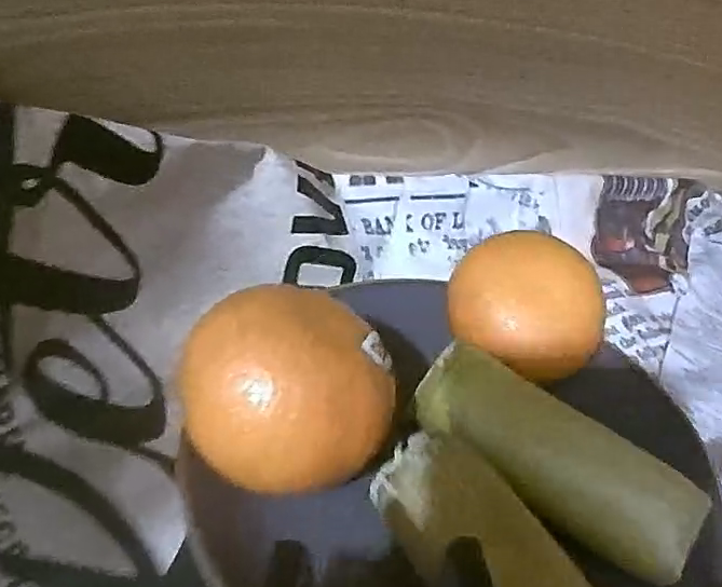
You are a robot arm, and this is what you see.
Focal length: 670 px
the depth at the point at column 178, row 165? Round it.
23 centimetres
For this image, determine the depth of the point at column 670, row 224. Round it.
42 centimetres
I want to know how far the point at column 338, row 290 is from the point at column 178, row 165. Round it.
9 centimetres
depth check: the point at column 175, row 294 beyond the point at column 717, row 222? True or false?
false
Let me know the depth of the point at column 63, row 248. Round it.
20 centimetres
